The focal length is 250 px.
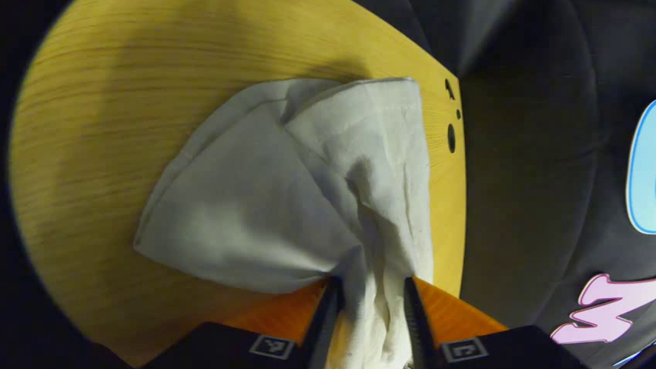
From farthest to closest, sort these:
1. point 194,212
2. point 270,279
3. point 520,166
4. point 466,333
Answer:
1. point 520,166
2. point 270,279
3. point 194,212
4. point 466,333

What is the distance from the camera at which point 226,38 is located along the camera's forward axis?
0.295 ft

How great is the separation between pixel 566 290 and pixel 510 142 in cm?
41.1

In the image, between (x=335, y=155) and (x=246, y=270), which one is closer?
(x=246, y=270)

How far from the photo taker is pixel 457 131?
45.1 centimetres

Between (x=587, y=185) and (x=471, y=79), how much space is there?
1.214 ft

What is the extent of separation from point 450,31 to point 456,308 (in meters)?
0.578

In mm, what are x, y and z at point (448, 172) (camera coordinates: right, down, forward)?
(210, -23, 394)

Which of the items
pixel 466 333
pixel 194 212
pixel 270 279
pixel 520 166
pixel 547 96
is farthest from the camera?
pixel 520 166

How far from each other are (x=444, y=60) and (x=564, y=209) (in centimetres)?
46.5

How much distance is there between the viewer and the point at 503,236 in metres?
0.443

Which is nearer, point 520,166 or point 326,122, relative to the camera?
point 326,122

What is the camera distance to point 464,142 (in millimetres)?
512

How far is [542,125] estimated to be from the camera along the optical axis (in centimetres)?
31.7

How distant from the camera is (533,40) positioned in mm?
263

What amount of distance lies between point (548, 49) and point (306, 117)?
0.485 metres

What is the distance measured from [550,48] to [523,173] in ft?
0.976

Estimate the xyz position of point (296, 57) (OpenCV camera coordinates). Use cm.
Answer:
(-2.2, -8.1, 12.3)

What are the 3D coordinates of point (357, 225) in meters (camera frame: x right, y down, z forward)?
(0.017, 0.028, 0.145)

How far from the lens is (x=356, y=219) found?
14.4 centimetres

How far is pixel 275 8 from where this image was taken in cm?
10.3

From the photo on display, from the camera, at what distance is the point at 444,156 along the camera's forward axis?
0.371 m

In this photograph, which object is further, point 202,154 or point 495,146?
point 495,146
